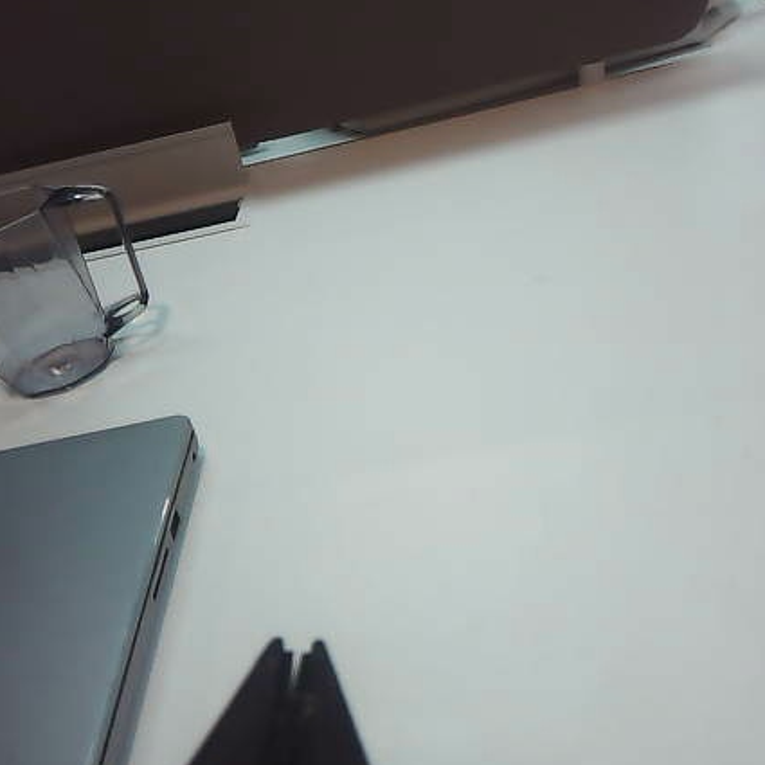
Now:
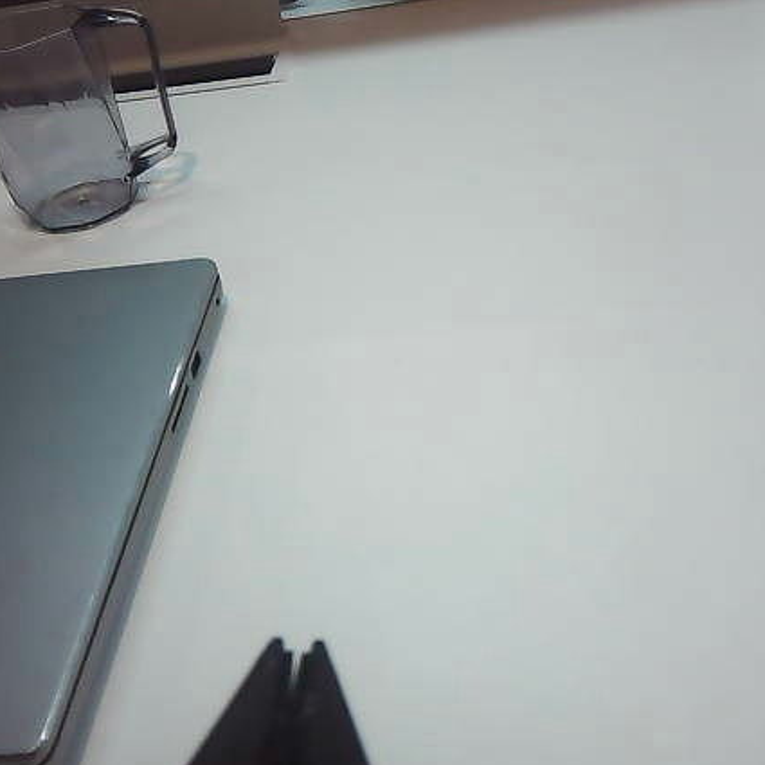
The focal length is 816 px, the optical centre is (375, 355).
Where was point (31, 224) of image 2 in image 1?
[11, 391]
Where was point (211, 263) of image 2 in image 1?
[185, 420]
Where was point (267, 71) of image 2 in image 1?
[232, 217]
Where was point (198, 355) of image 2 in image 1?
[177, 515]
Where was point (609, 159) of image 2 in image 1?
[558, 277]
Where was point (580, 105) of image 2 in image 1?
[528, 226]
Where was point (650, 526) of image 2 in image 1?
[628, 654]
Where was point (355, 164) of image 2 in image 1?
[320, 303]
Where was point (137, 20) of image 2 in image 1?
[103, 194]
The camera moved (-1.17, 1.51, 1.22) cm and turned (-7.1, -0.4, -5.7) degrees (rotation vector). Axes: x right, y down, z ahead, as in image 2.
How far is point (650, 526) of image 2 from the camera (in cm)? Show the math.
Same point in image 1: (628, 654)
Lens distortion: small
With the camera's turn undone = (628, 654) rotated by (7.1, 0.4, 5.7) degrees = (600, 567)
Parallax in x = 600 − 650 = -50 px
Pixels from centre = 600 − 375 = 225 px
Depth = (focal length × move right − pixels from centre × move ahead) ÷ parallax = (816 × (-1.17) − 225 × 1.22) ÷ (-50) = (-954.72 − 274.5) ÷ (-50) = -1229.22 ÷ (-50) = 24.6 cm
